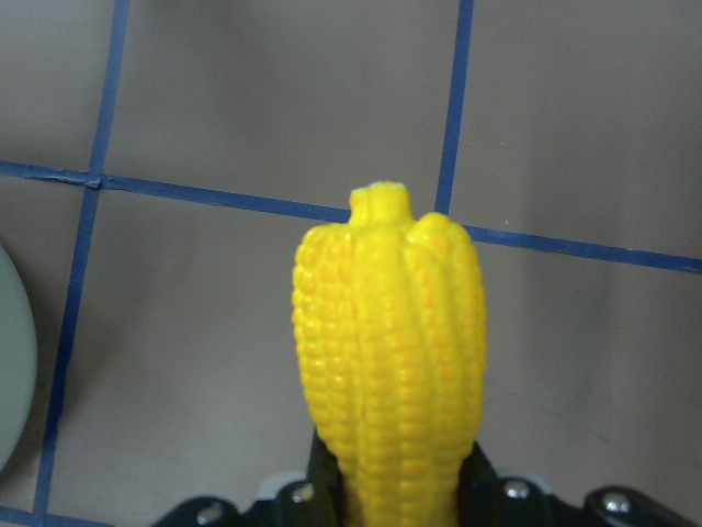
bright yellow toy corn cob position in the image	(389, 363)
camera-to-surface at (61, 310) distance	353 mm.
